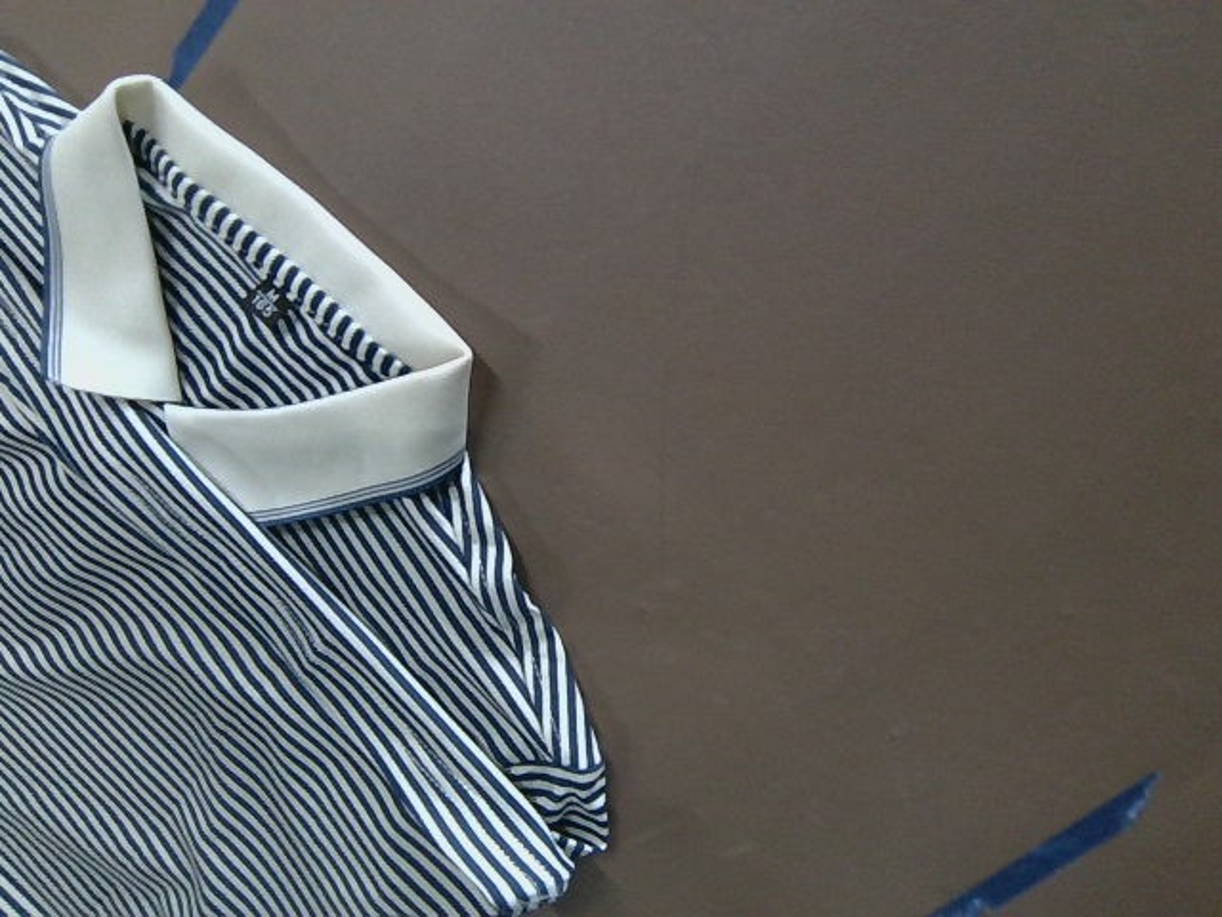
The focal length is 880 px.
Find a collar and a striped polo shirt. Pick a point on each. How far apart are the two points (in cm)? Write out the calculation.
Collar: pixel (316, 457), depth ~ 32.8 cm
Striped polo shirt: pixel (291, 696), depth ~ 34.9 cm
Offset in the image plane ~ 9.6 cm
Depth offset = 34.9 - 32.8 = 2.1 cm
Distance = sqrt(offset in the image plane**2 + depth offset**2) = sqrt(9.6**2 + 2.1**2) = 9.8 cm
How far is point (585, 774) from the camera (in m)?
0.322
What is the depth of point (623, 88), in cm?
28.1
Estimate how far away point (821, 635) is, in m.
0.295
